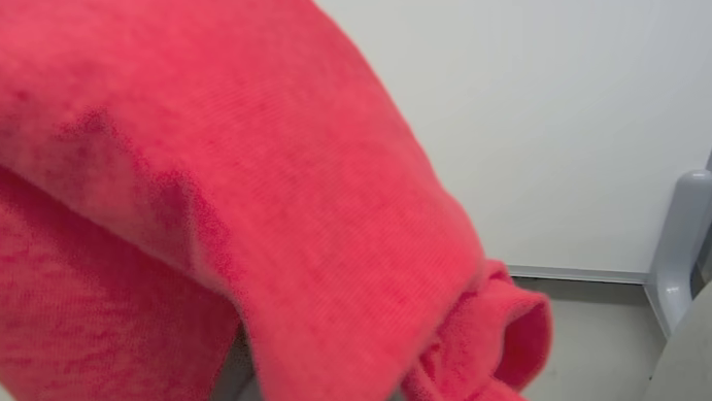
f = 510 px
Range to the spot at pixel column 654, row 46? 56.5 cm
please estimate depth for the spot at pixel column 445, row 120 65.1 cm
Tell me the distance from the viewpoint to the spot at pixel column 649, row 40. 56.3 cm
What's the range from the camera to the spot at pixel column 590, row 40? 57.4 cm
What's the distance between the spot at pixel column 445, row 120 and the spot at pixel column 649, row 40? 22.6 cm
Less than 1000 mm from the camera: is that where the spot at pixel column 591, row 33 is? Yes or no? yes
